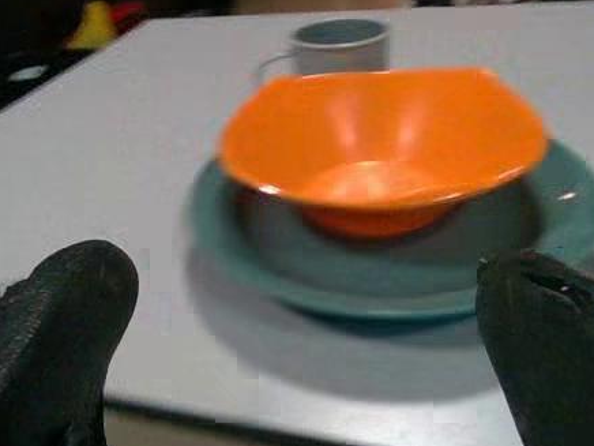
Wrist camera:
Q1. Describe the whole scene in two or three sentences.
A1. An orange bowl sits on a teal plate on a white table, with a grayish mug behind it. Two dark gripper fingers reach in from the lower left and right. Blurry yellow and red shapes are visible in the top left corner.

Q2. Kindly provide the distance between the surface at [457, 86] and the bowl at [380, 145].
A2. 6.2 centimeters.

Q3. Does the surface at [294, 358] lie farther from the camera than the surface at [457, 86]? (yes/no)
A3. No.

Q4. what depth is the surface at [521, 393] at
A4. 8.7 centimeters.

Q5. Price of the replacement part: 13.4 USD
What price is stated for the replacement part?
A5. 13.4 USD

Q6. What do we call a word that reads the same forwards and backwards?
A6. It is called a palindrome.

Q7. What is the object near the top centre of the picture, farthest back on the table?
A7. It is a grayish mug with a handle on its left side.

Q8. Does the bowl at [380, 145] fall at a range of less than 73 centimeters from the camera? (yes/no)
A8. Yes.

